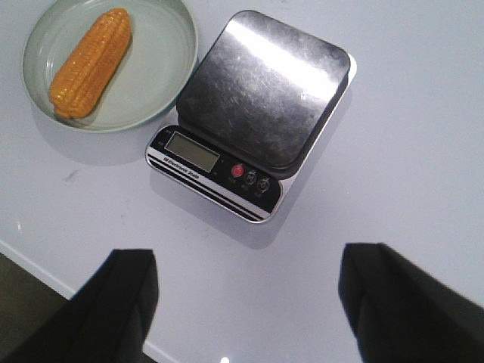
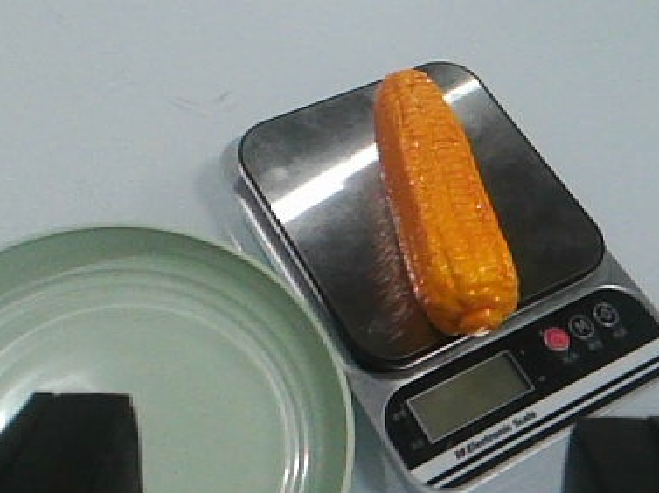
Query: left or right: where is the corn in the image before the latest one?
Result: Left
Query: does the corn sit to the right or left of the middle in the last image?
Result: Right
